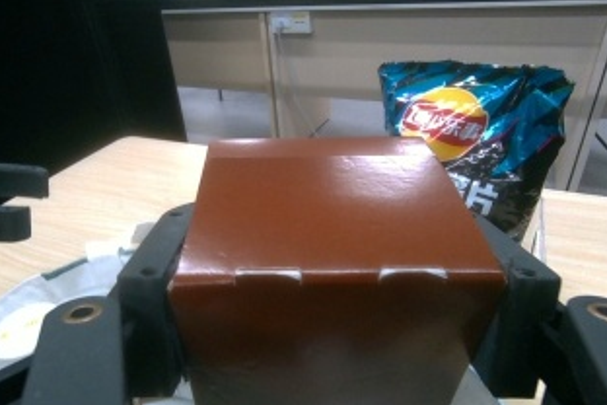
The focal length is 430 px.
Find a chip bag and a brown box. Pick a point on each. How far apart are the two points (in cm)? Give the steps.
Chip bag: at (483, 110), depth ≈ 30.1 cm
Brown box: at (337, 287), depth ≈ 6.7 cm
Difference across the image ≈ 15.9 cm
Depth difference = 30.1 - 6.7 = 23.4 cm
Distance = √(difference across the image² + depth difference²) = √(15.9² + 23.4²) = 28.3 cm
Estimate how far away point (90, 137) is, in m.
1.615
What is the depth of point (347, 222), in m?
0.077
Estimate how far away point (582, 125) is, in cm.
142.3
